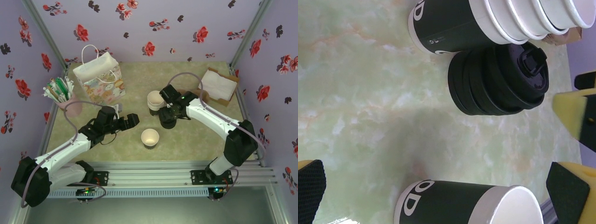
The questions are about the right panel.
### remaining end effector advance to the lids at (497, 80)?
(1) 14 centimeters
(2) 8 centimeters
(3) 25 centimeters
1

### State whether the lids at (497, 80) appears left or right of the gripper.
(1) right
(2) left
1

